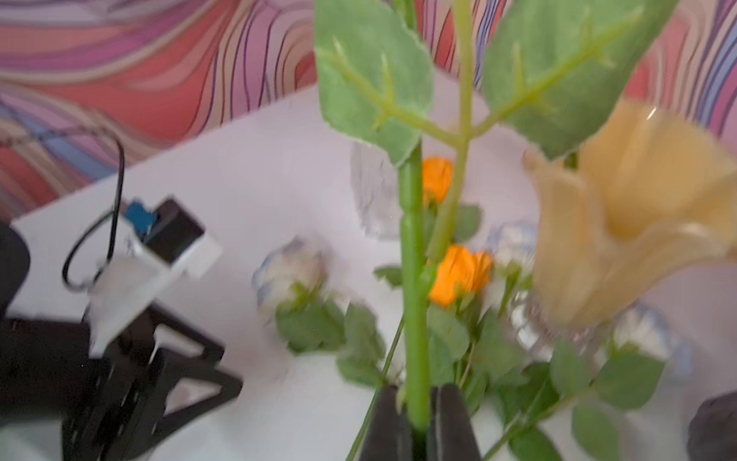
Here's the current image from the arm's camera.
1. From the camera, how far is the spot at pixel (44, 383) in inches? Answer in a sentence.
Along the camera's viewing axis, the spot at pixel (44, 383) is 10.8 inches out.
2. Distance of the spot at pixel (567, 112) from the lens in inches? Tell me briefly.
The depth of the spot at pixel (567, 112) is 2.9 inches.
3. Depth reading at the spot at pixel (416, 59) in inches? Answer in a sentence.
Relative to the camera, the spot at pixel (416, 59) sits at a depth of 3.2 inches.
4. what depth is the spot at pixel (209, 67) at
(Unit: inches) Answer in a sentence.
The camera sees the spot at pixel (209, 67) at a depth of 25.3 inches.
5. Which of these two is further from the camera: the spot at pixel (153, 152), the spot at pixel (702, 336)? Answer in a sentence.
Ranking the spot at pixel (153, 152) and the spot at pixel (702, 336) by depth, the farther comes out as the spot at pixel (153, 152).
